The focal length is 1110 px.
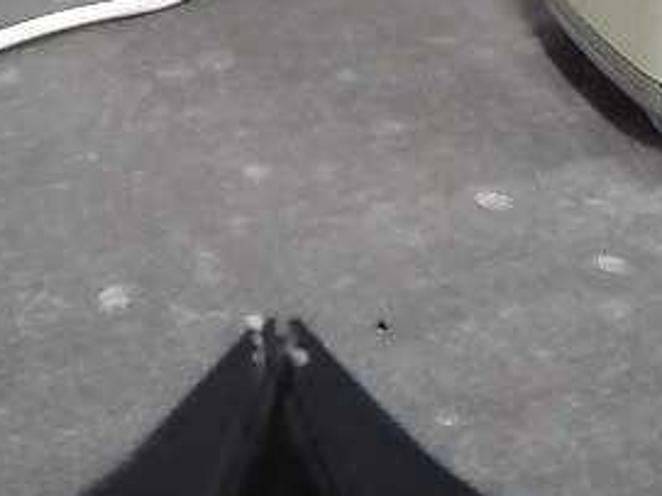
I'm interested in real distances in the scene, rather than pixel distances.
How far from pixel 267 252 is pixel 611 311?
10.3 centimetres

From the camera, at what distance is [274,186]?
14.69 inches

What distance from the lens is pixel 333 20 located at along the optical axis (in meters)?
0.469

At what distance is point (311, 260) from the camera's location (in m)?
0.342

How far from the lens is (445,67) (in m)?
0.434

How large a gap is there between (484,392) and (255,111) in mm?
160

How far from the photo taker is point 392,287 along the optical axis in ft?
1.083

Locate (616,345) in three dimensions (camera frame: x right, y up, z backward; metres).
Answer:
(0.077, -0.026, -0.310)

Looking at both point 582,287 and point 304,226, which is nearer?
point 582,287

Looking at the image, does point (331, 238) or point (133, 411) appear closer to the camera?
point (133, 411)

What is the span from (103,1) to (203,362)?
0.246 m

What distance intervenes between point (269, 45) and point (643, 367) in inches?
8.61

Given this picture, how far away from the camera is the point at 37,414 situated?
295mm

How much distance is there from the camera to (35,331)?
0.320 meters

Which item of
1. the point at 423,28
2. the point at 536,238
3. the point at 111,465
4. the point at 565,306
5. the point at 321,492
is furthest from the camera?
the point at 423,28

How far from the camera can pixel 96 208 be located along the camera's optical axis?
0.366 m

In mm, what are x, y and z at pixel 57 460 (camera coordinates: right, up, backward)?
(-68, -53, -282)

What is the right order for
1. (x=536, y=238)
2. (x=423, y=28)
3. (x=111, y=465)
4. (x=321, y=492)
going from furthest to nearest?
(x=423, y=28) → (x=536, y=238) → (x=111, y=465) → (x=321, y=492)

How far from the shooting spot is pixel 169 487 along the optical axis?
3.64 inches

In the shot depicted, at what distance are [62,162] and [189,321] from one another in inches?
3.95

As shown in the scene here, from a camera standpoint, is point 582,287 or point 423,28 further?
point 423,28

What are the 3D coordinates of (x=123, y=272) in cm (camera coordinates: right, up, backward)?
(-6.4, -0.7, -33.9)
